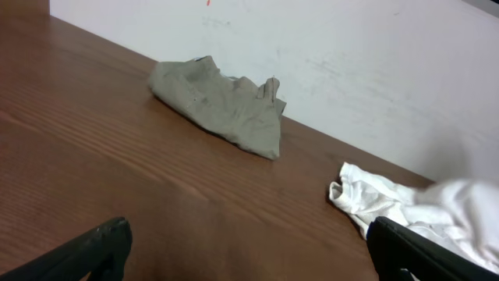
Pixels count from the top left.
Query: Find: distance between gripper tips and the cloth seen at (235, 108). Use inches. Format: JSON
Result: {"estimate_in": 15.0}
